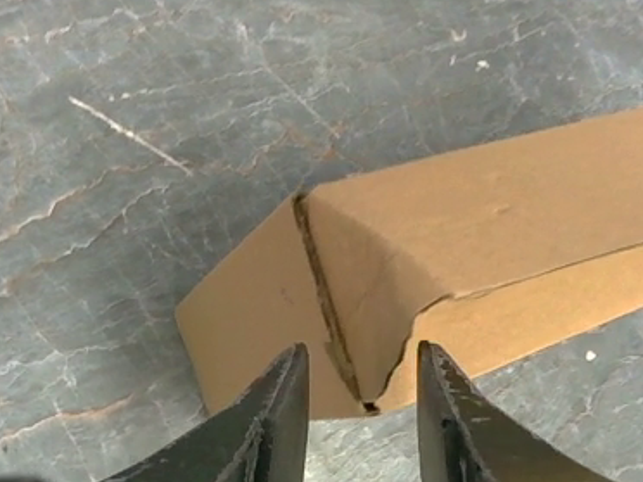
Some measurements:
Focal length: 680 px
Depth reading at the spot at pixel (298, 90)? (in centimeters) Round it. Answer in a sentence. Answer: In this image, the depth of the spot at pixel (298, 90) is roughly 39 cm.
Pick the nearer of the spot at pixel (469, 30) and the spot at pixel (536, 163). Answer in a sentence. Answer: Of the spot at pixel (469, 30) and the spot at pixel (536, 163), nearest the camera position is the spot at pixel (536, 163).
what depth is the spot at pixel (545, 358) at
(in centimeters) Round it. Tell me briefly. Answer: The depth of the spot at pixel (545, 358) is 42 cm.
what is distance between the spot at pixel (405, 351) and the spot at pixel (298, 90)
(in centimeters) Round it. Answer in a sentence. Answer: Taking depth into account, the spot at pixel (405, 351) and the spot at pixel (298, 90) are 26 cm apart.
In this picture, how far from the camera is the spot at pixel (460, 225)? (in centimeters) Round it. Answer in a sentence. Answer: The camera's distance to the spot at pixel (460, 225) comes out to 16 cm.
